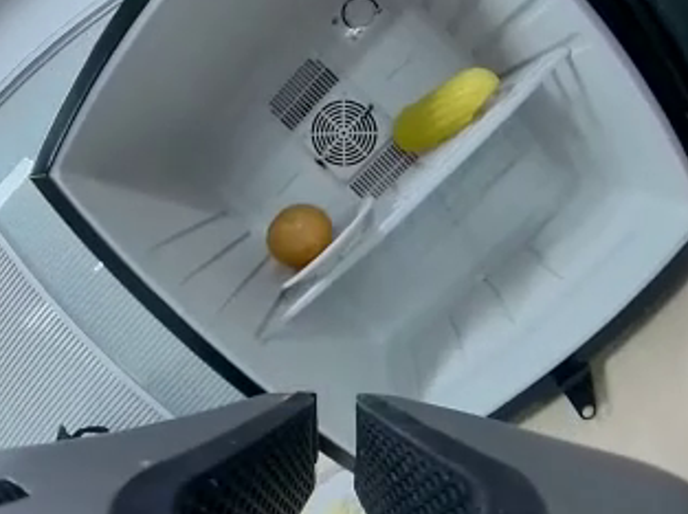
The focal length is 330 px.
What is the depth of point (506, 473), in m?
0.060
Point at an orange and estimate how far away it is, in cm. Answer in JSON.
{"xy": [300, 233], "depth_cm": 30.9}
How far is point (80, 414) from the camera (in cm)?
96.4
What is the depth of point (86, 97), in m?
0.202
